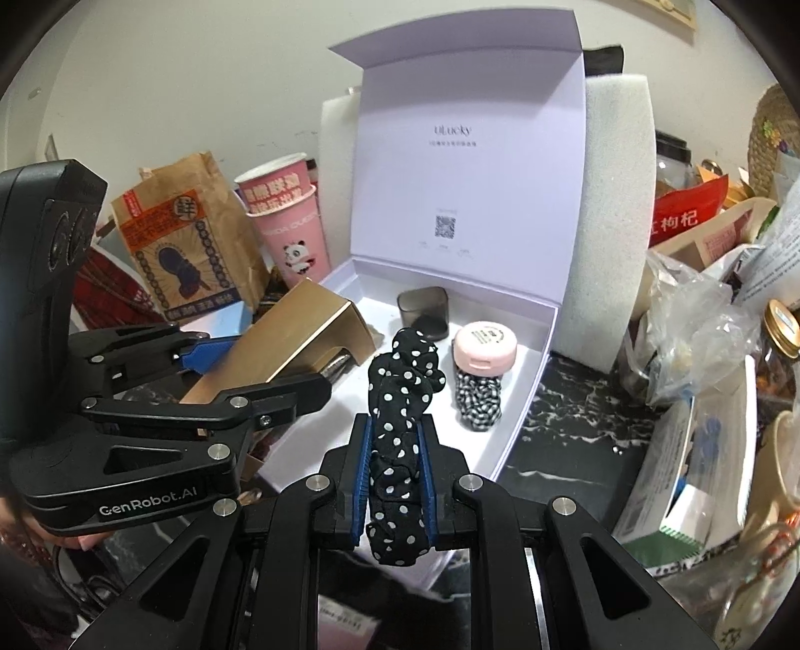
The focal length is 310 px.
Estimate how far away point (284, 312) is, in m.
0.148
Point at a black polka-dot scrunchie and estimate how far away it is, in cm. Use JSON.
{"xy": [400, 400], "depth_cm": 11.1}
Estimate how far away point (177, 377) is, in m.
0.330
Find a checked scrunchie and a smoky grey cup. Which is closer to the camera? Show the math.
Checked scrunchie: pixel (478, 400), depth: about 21.7 cm
Smoky grey cup: pixel (424, 310), depth: about 26.9 cm
Compare the depths: 21.7 < 26.9
Closer to the camera: checked scrunchie
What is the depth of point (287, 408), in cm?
11.4
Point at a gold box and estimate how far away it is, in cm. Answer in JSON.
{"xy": [300, 340], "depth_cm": 13.2}
